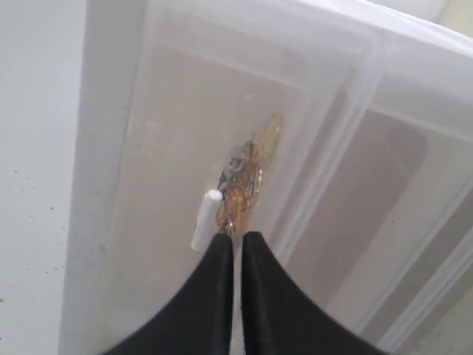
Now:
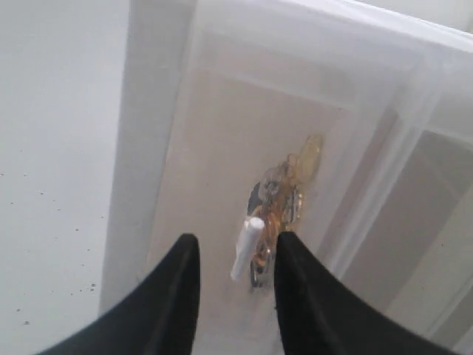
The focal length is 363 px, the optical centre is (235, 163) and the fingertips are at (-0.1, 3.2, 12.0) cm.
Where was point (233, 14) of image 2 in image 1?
out of view
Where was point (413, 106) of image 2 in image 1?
[359, 86]
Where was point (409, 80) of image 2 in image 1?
[356, 62]
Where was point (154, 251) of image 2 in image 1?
[118, 221]
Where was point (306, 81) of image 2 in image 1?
[265, 62]
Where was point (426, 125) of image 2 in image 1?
[368, 104]
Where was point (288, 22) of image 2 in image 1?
[247, 3]
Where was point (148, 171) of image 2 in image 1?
[110, 142]
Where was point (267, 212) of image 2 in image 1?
[231, 188]
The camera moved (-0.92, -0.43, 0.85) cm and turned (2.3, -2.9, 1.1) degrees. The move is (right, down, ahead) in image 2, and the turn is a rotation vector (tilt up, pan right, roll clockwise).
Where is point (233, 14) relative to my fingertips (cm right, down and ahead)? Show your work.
In image 1: out of view, so can't triangulate
Estimated depth ≈ 11.9 cm
Right of the camera = (x - centre x) * depth / focal length = (233 - 235) * 11.9 / 363 = -0.1 cm
Down from the camera = (y - centre y) * depth / focal length = (14 - 163) * 11.9 / 363 = -4.9 cm
From the fingertips = (right, down, depth) - fingertips = (-0.1, -4.9, 11.9) - (-0.1, 3.2, 12.0) = (0.0, -8.1, -0.1) cm
Would closing now pinch that exact spot? no
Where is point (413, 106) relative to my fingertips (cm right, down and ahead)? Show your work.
In image 1: (359, 86)
Lens distortion: small
With the camera's turn undone = (359, 86) rotated by (-2.3, 2.9, -1.1) degrees = (377, 97)
Disparity in x = 377 - 413 = -36 px
Pixels from centre = 377 - 235 = 142 px
Depth = (focal length * move right - pixels from centre * move ahead) / disparity = (363 * (-0.92) - 142 * 0.85) / (-36) = (-333.96 - 120.7) / (-36) = -454.66 / (-36) = 12.6 cm
Right of the camera = (x - centre x) * depth / focal length = (413 - 235) * 12.6 / 363 = 6.2 cm
Down from the camera = (y - centre y) * depth / focal length = (106 - 163) * 12.6 / 363 = -2.0 cm
From the fingertips = (right, down, depth) - fingertips = (6.2, -2.0, 12.6) - (-0.1, 3.2, 12.0) = (6.3, -5.2, 0.6) cm
Would closing now pinch that exact spot? no
